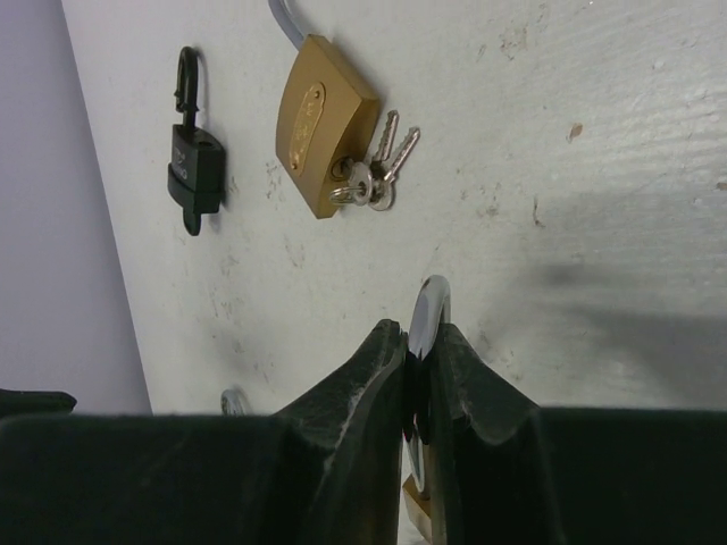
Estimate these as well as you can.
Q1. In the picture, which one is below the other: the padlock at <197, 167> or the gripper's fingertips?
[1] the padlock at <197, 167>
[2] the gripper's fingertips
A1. [2] the gripper's fingertips

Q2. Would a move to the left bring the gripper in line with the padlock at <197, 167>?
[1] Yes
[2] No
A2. [1] Yes

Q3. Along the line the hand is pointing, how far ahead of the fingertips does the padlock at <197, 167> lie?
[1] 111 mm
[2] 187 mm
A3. [2] 187 mm

